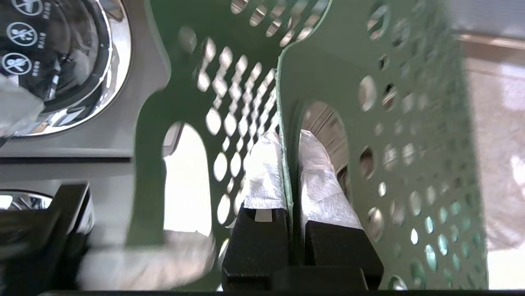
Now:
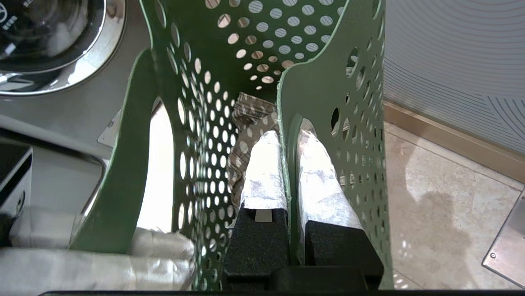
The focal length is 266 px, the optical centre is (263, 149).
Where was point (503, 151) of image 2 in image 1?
out of view
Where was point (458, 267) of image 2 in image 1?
out of view
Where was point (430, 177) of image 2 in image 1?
[510, 113]
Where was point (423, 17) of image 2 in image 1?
out of view
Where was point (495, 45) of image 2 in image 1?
out of view
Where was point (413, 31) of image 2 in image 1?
out of view
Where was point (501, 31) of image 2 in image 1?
out of view
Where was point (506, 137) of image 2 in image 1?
out of view
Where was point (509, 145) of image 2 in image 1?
out of view
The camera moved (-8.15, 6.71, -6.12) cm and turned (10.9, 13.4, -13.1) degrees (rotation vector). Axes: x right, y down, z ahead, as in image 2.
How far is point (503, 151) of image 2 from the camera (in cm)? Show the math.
Same point in image 1: out of view, so can't triangulate
Depth by eye ≈ 63.4 cm
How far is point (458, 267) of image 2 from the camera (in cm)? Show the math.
Same point in image 1: out of view, so can't triangulate
Depth by eye ≈ 63.8 cm
